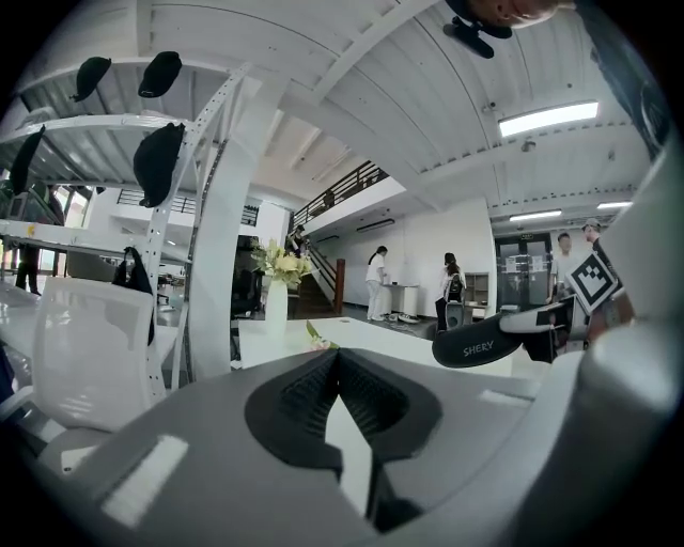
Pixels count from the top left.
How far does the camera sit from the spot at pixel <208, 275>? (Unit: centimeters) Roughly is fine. 72 cm from the camera.
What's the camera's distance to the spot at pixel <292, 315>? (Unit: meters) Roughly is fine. 2.92 m, roughly.
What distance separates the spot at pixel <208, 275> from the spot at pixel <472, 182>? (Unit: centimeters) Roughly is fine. Just about 377 cm.
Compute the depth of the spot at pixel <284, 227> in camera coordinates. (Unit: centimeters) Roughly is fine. Estimated at 297 cm.
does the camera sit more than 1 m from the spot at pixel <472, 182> Yes.
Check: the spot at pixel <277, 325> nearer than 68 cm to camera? Yes.
